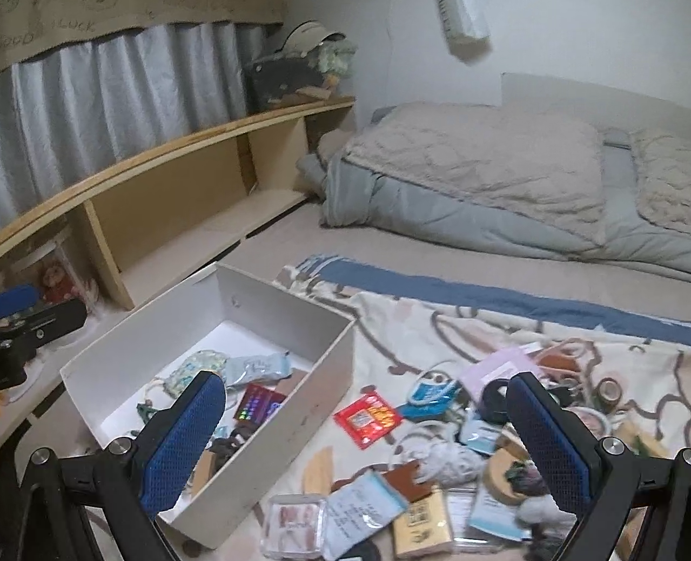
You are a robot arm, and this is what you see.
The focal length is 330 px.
foreground pick, the spot at 329,450 vs the spot at 147,283: the spot at 329,450
the spot at 606,414 camera distance: 29.9 cm
camera range to the spot at 274,445: 30.1 cm
the spot at 376,536 vs the spot at 328,223 nearer: the spot at 376,536
the spot at 179,247 depth estimate: 83.6 cm
